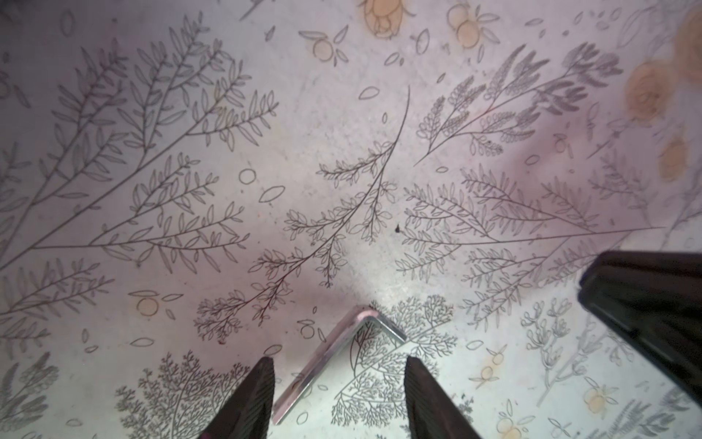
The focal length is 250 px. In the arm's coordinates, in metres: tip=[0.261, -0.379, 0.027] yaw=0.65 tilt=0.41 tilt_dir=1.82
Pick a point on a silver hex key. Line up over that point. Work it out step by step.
Silver hex key: pixel (322, 364)
Spot straight below the gripper: (331, 345)
Error right in the image ≈ -0.004 m
Error up in the image ≈ -0.008 m
Image right, in the arm's axes = (cos(yaw), sin(yaw)) = (cos(0.65), sin(0.65)) = (0.796, 0.605)
Image up, in the arm's axes = (-sin(yaw), cos(yaw)) = (-0.605, 0.796)
Move = error right × image right + error up × image up = -0.004 × (0.796, 0.605) + (-0.008) × (-0.605, 0.796) = (0.002, -0.009) m
Goal = tip + move = (0.261, -0.379) + (0.002, -0.009) = (0.263, -0.388) m
Distance to move = √(0.002² + (-0.009)²) = 0.009 m
Lined up before moving (within 0.02 m)? 0.009 < 0.02, so yes
